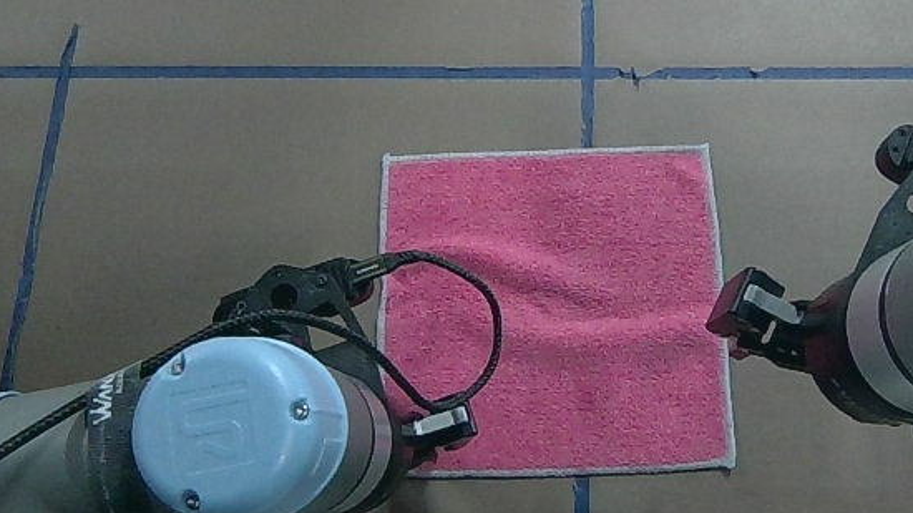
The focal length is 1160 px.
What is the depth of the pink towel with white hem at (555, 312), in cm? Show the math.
Actual size ≈ 24.0 cm
Edges: (551, 148), (559, 475)
Size in the image = √((559 − 551)² + (475 − 148)²) = 327 px
Distance = focal length × actual size / size in the image = 1160 × 24.0 / 327 = 85.1 cm
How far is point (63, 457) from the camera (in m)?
0.474
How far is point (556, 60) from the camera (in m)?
0.900
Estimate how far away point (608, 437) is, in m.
0.798
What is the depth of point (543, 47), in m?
0.905
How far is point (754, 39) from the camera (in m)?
0.909
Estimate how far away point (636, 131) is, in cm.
88.3
